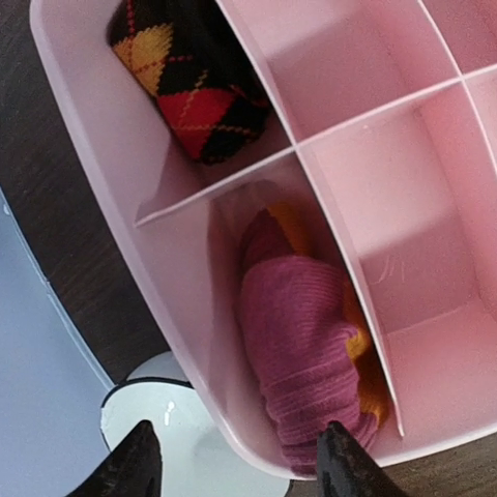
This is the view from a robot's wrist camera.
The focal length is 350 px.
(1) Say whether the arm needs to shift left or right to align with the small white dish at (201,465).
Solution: Hmm, left.
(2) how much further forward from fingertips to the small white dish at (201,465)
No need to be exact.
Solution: 0.05 metres.
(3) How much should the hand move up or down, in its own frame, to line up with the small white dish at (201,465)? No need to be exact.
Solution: Move 0.10 metres down.
